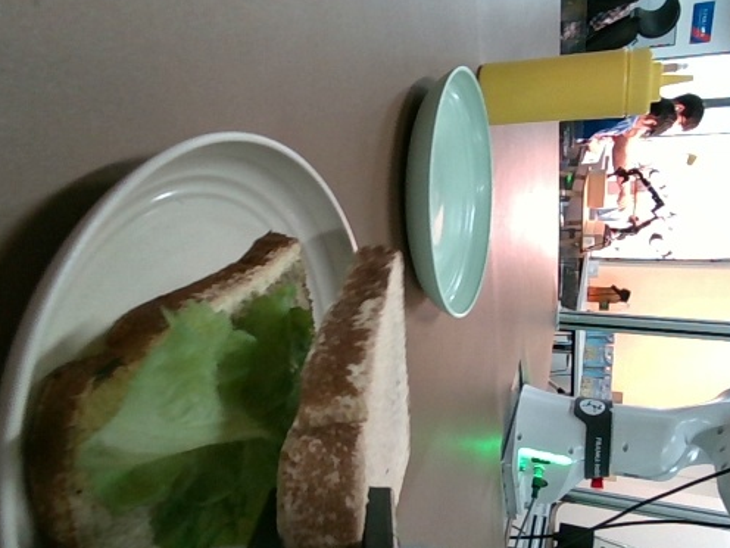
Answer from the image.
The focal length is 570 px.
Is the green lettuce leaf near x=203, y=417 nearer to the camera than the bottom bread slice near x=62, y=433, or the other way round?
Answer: The closer one is the bottom bread slice.
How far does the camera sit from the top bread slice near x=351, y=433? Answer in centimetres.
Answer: That's 13.0 centimetres.
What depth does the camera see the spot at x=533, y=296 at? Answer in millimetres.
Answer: The camera is 1156 millimetres from the spot at x=533, y=296.
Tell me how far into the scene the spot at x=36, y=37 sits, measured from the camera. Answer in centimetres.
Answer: About 16.2 centimetres from the camera.
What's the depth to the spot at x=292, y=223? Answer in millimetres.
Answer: The camera is 267 millimetres from the spot at x=292, y=223.
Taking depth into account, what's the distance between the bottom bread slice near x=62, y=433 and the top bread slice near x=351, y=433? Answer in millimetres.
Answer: About 80 millimetres apart.
